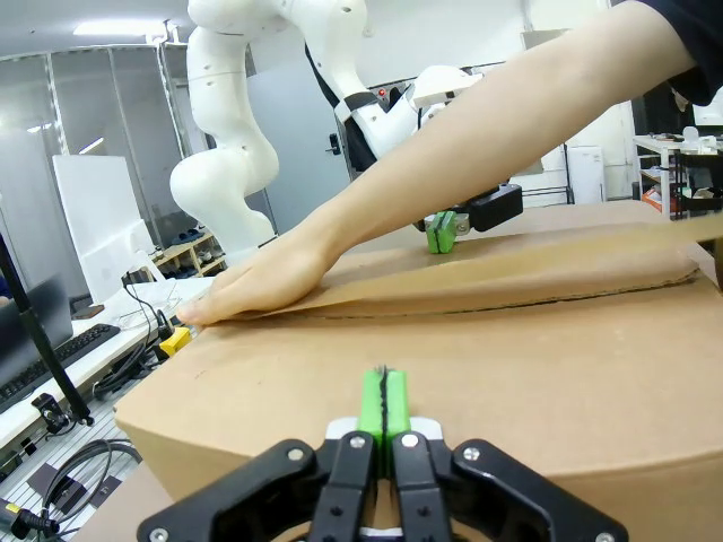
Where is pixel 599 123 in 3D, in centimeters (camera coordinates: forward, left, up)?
(311.2, -221.5, 147.1)

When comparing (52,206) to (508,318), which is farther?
(52,206)

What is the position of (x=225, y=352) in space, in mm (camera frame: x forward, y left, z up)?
(247, 88, -46)

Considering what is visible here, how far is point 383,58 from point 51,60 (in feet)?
9.616

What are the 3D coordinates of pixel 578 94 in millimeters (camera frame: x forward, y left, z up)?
(244, -159, 137)

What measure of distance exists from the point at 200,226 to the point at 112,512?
125.81 inches

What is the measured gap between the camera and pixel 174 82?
10.158ft

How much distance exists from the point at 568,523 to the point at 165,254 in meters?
2.998

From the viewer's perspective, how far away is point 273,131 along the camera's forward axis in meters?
3.801

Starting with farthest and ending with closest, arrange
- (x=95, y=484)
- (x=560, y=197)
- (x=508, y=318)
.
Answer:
(x=560, y=197)
(x=95, y=484)
(x=508, y=318)

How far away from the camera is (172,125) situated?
3150 mm

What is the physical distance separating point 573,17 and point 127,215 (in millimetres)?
3854

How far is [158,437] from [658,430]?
220mm

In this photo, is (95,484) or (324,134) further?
(324,134)

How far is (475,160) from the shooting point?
10.32 inches

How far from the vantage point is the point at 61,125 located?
210.9 centimetres

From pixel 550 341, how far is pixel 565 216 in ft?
1.924

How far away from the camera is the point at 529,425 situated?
0.435 feet

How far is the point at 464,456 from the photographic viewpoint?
9.6 cm

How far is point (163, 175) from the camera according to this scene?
3078 millimetres

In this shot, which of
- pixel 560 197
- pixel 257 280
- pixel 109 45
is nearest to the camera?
pixel 257 280

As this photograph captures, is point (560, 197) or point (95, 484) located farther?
point (560, 197)

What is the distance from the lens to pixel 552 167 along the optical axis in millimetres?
3410
